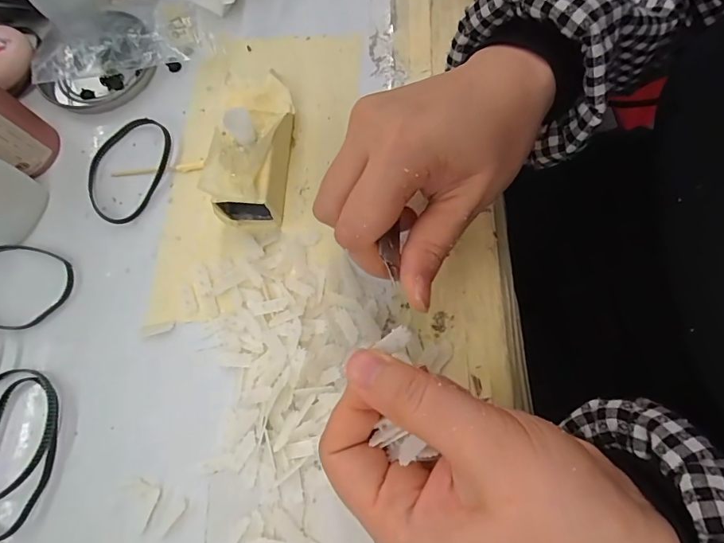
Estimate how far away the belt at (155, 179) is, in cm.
28.0
